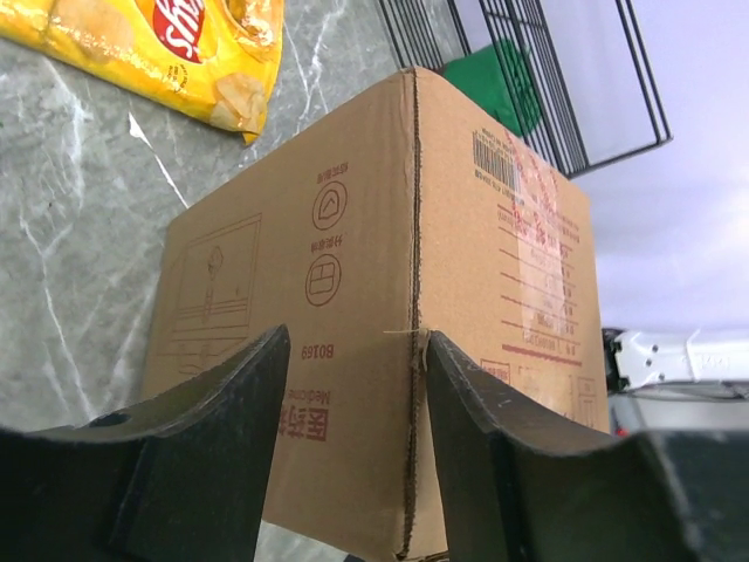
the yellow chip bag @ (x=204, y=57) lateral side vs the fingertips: Left.
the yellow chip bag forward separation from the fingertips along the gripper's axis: 30.8 cm.
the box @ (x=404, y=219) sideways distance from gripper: Right by 1.6 cm.
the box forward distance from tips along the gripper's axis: 3.9 cm.
